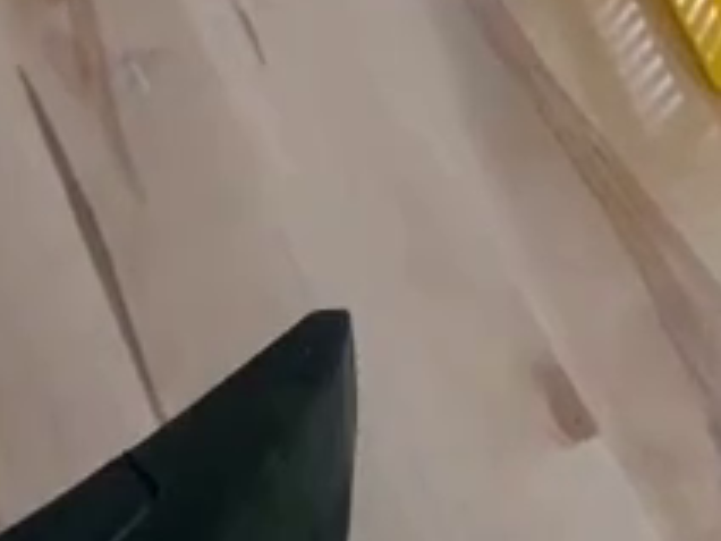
Prompt: How far away does the point at x=42, y=525 sit from the point where this was shot?
Response: 6.9 centimeters.

Prompt: How far away does the point at x=454, y=113 sit from the point where this was shot?
Response: 27.9 centimeters.

Prompt: How far away does the point at x=426, y=263 sit from the point where this was shot?
Response: 25.4 centimeters.

